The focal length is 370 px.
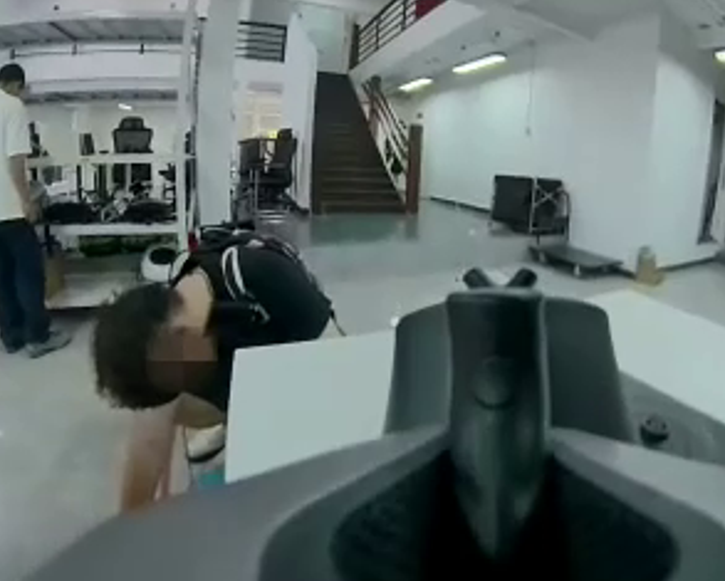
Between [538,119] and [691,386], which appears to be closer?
[691,386]

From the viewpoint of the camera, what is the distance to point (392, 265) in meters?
3.504

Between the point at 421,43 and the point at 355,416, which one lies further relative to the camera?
the point at 421,43

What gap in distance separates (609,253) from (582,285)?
2.707 ft

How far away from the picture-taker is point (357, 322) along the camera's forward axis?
2482 mm

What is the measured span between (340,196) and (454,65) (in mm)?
2614

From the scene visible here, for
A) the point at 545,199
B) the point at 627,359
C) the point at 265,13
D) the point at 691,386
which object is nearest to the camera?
the point at 691,386

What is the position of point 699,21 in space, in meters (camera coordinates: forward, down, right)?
(2.113, -2.716, 3.166)

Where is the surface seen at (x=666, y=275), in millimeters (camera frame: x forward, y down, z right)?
(3165, -82, 3244)

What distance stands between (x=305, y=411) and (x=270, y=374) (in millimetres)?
92

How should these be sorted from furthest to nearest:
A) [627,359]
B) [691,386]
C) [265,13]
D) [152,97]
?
[265,13]
[152,97]
[627,359]
[691,386]

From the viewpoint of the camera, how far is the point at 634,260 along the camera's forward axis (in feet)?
10.221

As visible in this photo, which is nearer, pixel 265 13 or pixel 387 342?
pixel 387 342

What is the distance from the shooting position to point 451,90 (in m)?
5.625

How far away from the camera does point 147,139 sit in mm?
4347

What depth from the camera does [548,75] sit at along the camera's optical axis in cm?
369.6

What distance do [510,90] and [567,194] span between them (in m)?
1.777

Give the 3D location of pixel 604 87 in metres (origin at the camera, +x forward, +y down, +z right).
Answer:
(3.009, -2.166, 2.456)

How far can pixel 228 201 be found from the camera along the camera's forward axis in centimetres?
285.3

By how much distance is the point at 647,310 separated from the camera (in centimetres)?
61.3

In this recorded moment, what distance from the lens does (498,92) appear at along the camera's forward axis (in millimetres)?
4580

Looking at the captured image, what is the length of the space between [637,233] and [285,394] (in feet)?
12.717

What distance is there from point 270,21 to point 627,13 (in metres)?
6.884
